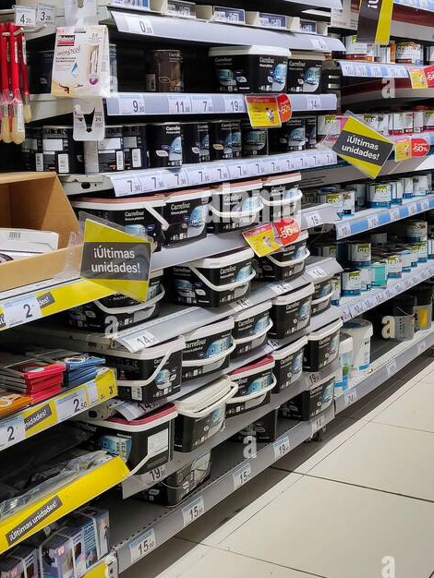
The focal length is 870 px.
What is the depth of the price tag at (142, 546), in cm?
260.9
